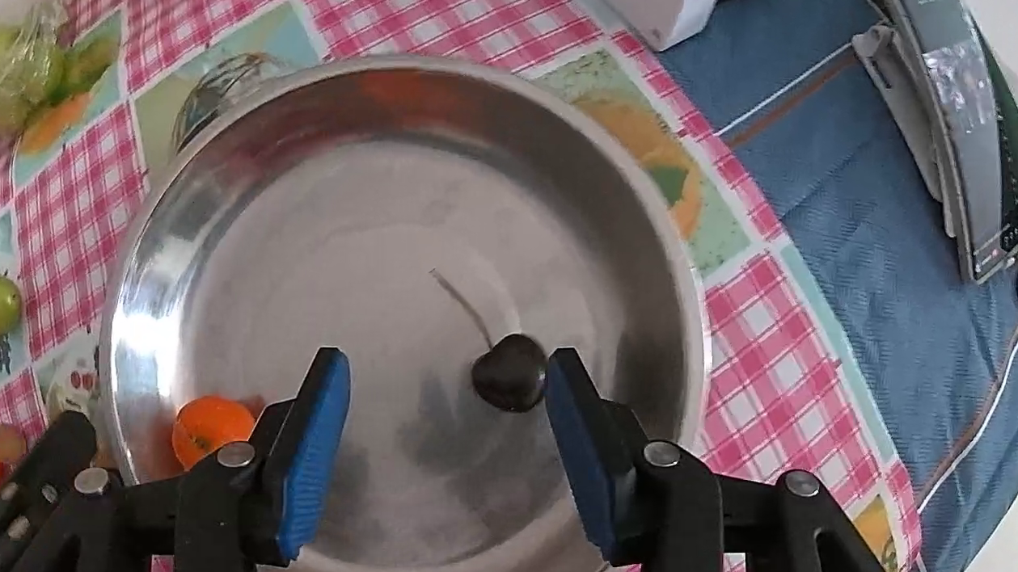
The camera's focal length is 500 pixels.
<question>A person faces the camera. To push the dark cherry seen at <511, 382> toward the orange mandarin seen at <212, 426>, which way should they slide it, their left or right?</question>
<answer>right</answer>
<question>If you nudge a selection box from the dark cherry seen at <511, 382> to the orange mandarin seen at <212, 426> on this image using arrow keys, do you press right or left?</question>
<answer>left</answer>
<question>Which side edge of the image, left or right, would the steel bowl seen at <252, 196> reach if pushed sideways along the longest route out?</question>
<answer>right</answer>
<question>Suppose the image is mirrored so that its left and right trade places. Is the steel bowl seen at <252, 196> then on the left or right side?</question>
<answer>right</answer>
